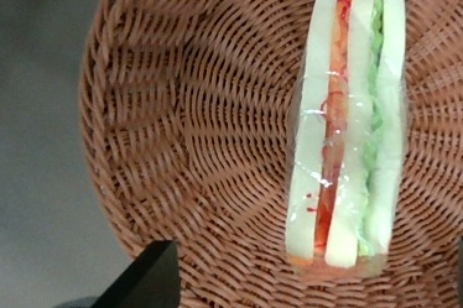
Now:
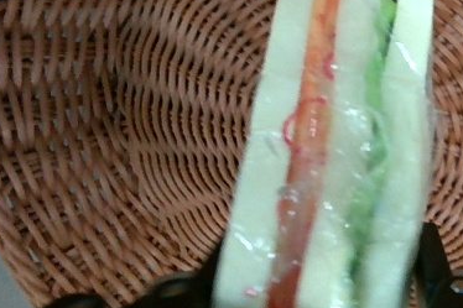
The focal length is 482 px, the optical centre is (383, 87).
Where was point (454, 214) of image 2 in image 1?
[416, 180]
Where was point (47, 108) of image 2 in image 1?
[136, 100]
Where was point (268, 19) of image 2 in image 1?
[291, 42]
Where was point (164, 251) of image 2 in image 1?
[205, 209]
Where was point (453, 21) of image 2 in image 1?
[415, 46]
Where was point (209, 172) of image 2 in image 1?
[243, 150]
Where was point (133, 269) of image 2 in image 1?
[184, 219]
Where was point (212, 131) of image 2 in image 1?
[247, 120]
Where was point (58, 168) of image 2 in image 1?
[139, 143]
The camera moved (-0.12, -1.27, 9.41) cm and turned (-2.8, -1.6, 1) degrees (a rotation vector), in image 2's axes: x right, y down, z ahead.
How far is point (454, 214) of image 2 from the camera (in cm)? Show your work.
Match in image 1: (416, 180)
Lens distortion: small
Without the rotation = (416, 180) rotated by (2.8, 1.6, -1) degrees = (431, 155)
Parallax in y = 155 - 214 = -59 px
Pixels from centre = 155 - 87 = 68 px
Depth = (focal length * move down - pixels from centre * move ahead) / parallax = (482 * (-1.27) - 68 * 9.41) / (-59) = (-612.14 - 639.88) / (-59) = -1252.02 / (-59) = 21.2 cm
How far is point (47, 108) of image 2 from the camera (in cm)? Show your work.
Match in image 1: (136, 100)
Lens distortion: small
Without the rotation = (136, 100) rotated by (2.8, 1.6, -1) degrees = (153, 81)
Parallax in x = 153 - 47 = 106 px
Pixels from centre = 153 - 383 = -230 px
Depth = (focal length * move right - pixels from centre * move ahead) / parallax = (482 * (-0.12) - (-230) * 9.41) / 106 = (-57.84 - (-2164.3)) / 106 = 2106.46 / 106 = 19.9 cm
